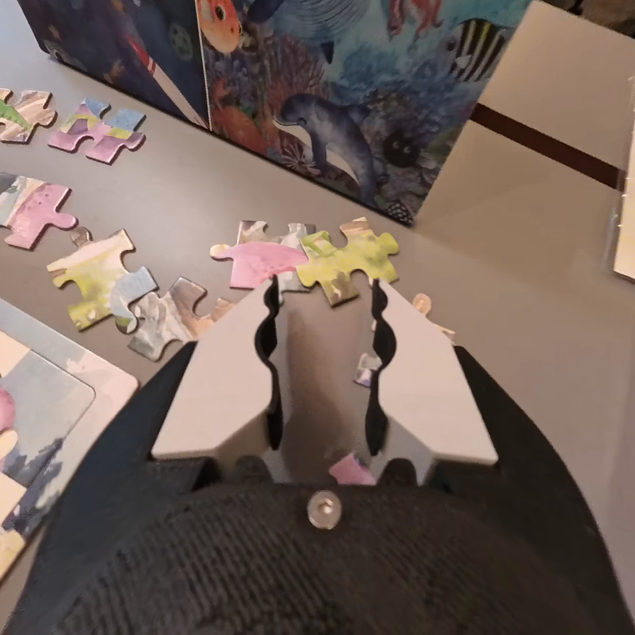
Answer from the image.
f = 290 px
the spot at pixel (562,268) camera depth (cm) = 17.7
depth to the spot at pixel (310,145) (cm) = 17.4
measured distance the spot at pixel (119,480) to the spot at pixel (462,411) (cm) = 7.5
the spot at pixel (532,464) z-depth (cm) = 6.0
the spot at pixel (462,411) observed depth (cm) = 7.1
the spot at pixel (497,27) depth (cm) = 10.4
